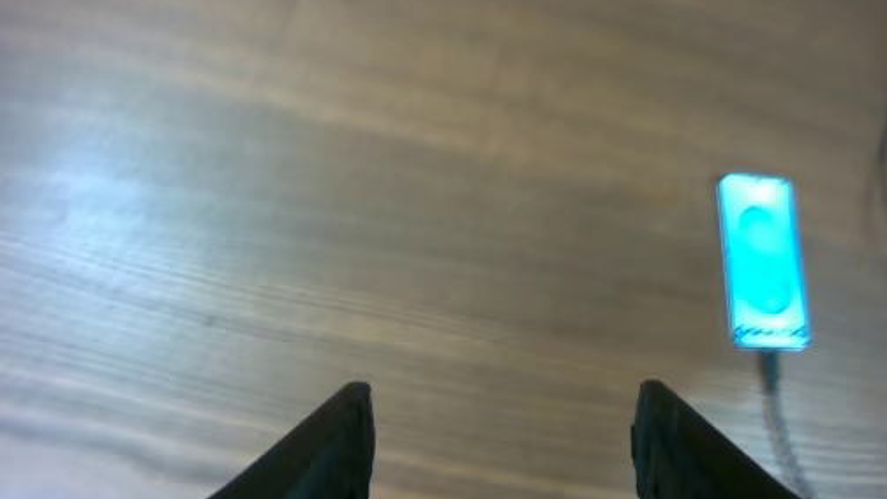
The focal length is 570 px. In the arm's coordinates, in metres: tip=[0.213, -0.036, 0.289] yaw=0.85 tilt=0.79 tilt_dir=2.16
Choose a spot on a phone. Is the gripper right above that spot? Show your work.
Phone: pixel (764, 272)
Spot straight below the gripper: (388, 391)
Error right in the image ≈ 0.300 m
Error up in the image ≈ 0.097 m
Image right, in the arm's axes = (cos(yaw), sin(yaw)) = (cos(0.85), sin(0.85)) = (0.660, 0.751)
Image up, in the arm's axes = (-sin(yaw), cos(yaw)) = (-0.751, 0.660)
Move = error right · image right + error up · image up = 0.300 · (0.660, 0.751) + 0.097 · (-0.751, 0.660) = (0.125, 0.289) m
New position = tip + move = (0.213, -0.036) + (0.125, 0.289) = (0.338, 0.253) m
Length of the move = √(0.125² + 0.289²) = 0.315 m
Lined up (within 0.02 m)? 0.315 ≥ 0.02, so no
